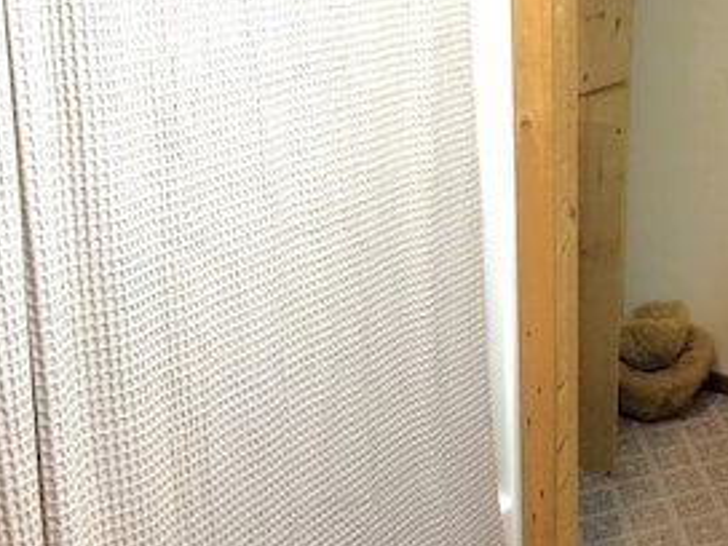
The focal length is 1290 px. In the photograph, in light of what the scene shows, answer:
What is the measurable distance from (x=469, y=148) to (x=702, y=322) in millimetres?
1682

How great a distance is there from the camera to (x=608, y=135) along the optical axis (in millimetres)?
3044

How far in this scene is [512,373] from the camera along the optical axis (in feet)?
7.32

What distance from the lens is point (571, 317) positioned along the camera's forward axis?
88.2 inches

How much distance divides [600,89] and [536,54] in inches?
39.2

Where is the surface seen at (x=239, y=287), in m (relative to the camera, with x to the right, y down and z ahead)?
(-0.15, 0.02, 1.61)

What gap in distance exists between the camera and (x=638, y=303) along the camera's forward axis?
3580 millimetres

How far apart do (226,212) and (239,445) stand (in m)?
0.29

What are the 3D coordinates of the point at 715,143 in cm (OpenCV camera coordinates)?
(92, -34, 330)

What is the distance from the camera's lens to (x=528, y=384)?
2.23 metres

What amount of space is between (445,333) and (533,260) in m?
0.25

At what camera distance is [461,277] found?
6.67ft

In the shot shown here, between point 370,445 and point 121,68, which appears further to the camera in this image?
point 370,445

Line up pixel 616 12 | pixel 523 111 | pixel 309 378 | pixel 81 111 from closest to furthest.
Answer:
pixel 81 111 < pixel 309 378 < pixel 523 111 < pixel 616 12

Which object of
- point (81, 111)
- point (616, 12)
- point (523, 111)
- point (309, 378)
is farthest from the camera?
point (616, 12)

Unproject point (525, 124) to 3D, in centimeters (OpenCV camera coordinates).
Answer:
(27, -24, 211)

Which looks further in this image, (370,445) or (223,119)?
(370,445)

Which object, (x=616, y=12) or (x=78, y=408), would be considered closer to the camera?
(x=78, y=408)

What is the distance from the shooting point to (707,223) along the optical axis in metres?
3.38

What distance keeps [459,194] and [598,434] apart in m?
1.25

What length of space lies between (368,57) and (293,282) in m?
0.33

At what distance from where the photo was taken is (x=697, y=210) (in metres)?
3.38

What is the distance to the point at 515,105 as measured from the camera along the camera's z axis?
211cm
